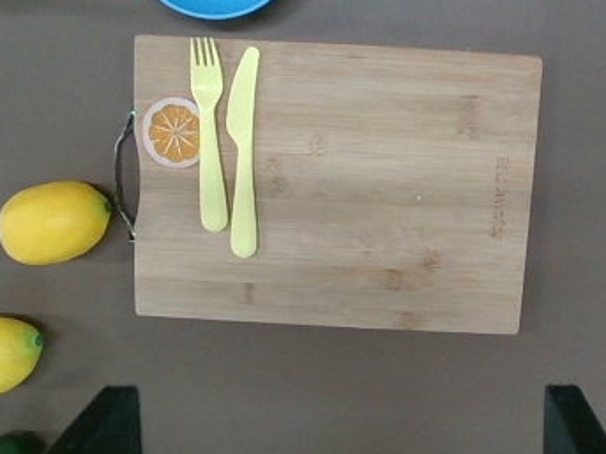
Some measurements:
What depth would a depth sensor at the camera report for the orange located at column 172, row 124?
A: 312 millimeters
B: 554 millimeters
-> B: 554 millimeters
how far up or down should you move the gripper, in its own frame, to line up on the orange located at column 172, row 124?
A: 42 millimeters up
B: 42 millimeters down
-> A: 42 millimeters up
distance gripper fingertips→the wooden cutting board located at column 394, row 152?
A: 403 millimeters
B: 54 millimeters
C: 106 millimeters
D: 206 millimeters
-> A: 403 millimeters
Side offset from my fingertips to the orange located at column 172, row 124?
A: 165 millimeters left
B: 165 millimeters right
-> A: 165 millimeters left
